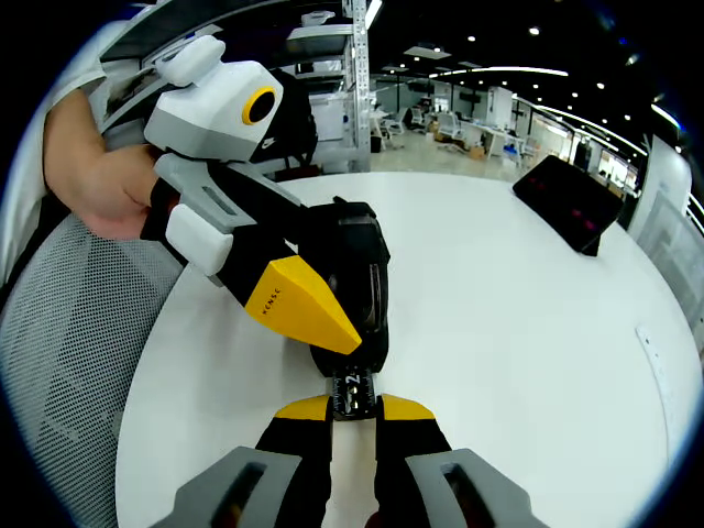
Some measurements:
Depth to pixel (233, 150), please.
Around 11.0 cm

distance from pixel (233, 150) to pixel (209, 152)?
Around 2.1 cm

closer one? pixel (531, 278) / pixel (362, 343)
Pixel (362, 343)

Estimate how far from the lens pixel (209, 152) is.
Around 9.2 cm

